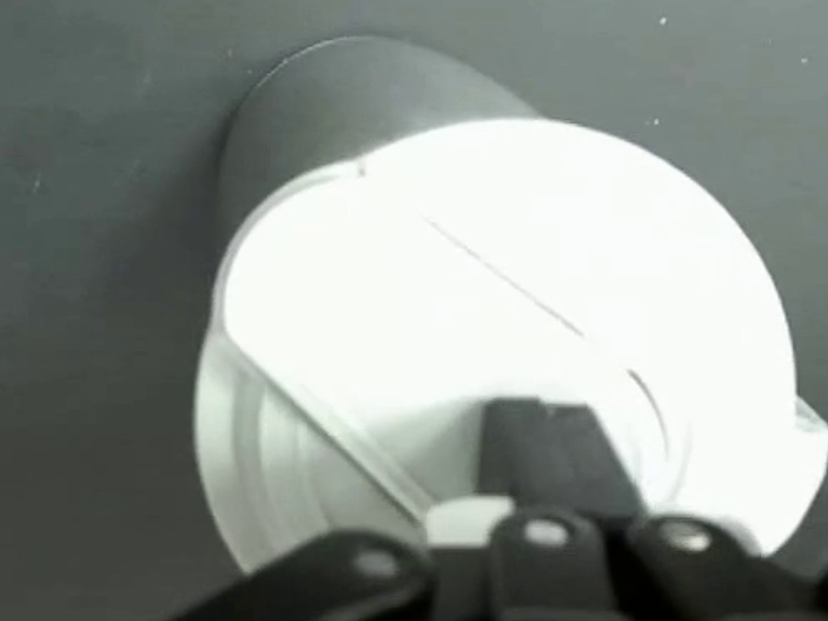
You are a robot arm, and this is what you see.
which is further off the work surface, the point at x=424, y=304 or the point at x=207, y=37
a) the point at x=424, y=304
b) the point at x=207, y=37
a) the point at x=424, y=304
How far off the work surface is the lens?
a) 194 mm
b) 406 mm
b) 406 mm
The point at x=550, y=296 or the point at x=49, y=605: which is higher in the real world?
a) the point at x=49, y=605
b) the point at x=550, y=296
b) the point at x=550, y=296
